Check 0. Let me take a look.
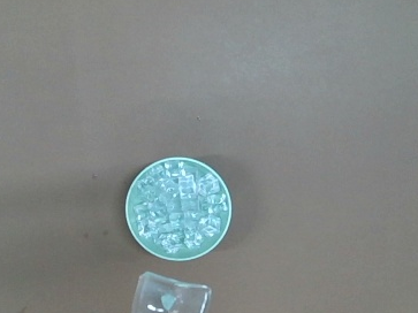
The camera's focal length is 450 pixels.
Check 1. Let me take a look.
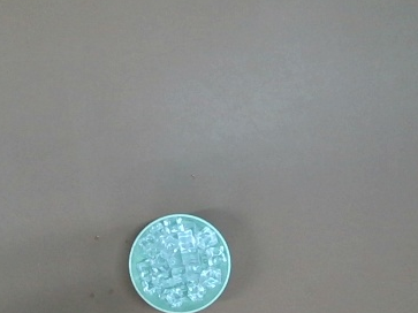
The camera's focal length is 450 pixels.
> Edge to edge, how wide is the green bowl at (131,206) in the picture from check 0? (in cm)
13.6 cm
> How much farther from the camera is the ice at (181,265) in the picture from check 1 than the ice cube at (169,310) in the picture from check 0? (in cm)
43.8 cm
